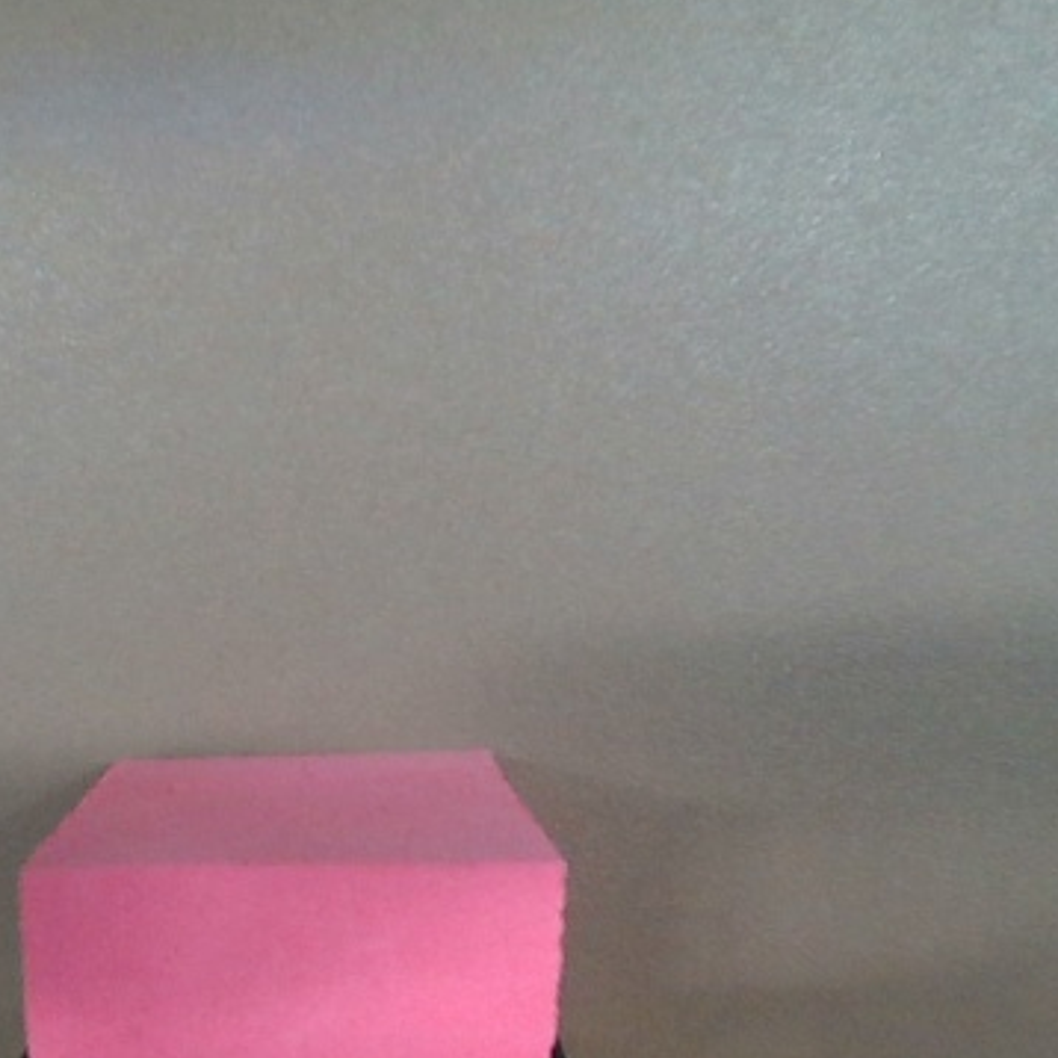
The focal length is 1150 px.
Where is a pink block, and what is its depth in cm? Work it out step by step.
Pixel: (297, 958)
Endpoints: (31, 1052), (551, 1052)
Span in the image = 551 − 31 = 520 px
Actual span ≈ 5.5 cm
Depth = focal length × actual span ÷ span in the image = 1150 × 5.5 ÷ 520 = 12.2 cm
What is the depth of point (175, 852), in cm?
12.2
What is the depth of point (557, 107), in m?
0.170
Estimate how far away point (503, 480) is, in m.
0.177
